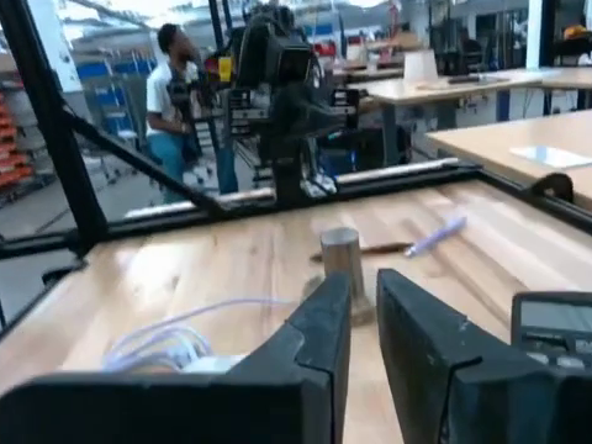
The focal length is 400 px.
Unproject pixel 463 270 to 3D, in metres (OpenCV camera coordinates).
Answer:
(0.196, 0.057, 0.454)

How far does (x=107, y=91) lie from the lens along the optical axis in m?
4.858

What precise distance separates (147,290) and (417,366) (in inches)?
20.38

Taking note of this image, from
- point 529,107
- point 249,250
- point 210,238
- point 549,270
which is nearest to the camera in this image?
point 549,270

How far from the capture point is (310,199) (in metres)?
0.750

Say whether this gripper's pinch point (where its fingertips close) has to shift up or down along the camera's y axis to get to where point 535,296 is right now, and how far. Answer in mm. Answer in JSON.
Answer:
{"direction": "down", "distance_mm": 44}

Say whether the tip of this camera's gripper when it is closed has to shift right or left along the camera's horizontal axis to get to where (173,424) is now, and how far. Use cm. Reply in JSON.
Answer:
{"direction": "left", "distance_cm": 3.1}

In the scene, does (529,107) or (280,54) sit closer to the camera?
(280,54)

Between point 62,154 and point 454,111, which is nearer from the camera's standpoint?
point 62,154

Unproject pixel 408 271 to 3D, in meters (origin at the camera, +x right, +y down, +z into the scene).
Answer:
(0.136, 0.060, 0.472)

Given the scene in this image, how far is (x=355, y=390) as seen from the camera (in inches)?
12.59

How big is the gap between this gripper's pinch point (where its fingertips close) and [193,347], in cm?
33.7

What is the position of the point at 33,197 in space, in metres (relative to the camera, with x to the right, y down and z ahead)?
(-2.688, -0.249, 4.327)

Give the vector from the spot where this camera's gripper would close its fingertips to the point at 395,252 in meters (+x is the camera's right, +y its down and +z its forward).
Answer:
(0.113, 0.022, 0.416)

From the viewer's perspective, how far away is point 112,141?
0.702 m

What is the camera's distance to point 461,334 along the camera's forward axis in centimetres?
6.5

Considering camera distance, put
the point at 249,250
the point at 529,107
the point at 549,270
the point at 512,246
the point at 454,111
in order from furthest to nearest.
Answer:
the point at 529,107 → the point at 454,111 → the point at 249,250 → the point at 512,246 → the point at 549,270

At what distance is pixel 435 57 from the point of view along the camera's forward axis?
8.976 feet

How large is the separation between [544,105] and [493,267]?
4.244 meters

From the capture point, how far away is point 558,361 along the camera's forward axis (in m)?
0.275

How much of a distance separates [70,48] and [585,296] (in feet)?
18.330

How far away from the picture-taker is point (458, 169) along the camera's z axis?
766mm

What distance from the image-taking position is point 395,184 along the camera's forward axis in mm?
749

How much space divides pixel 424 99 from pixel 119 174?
3.663 metres

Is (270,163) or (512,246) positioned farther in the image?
(270,163)

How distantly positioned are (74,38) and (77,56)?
18.7 centimetres

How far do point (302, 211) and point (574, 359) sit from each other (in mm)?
513
